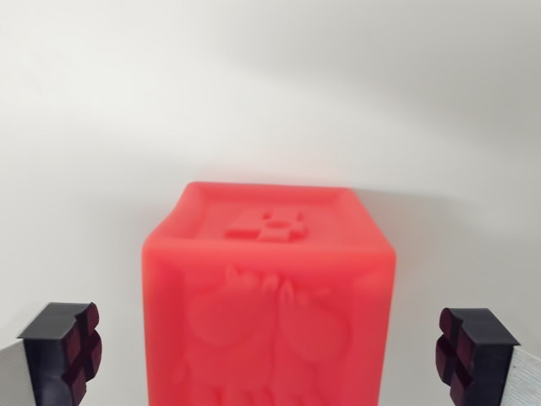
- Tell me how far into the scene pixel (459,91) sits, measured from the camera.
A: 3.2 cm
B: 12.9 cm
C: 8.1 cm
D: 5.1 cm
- B
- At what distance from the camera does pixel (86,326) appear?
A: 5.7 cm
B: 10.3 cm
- B
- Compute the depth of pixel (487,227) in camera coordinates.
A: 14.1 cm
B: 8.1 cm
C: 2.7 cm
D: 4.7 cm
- A
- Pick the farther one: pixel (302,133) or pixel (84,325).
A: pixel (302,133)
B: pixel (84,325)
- A
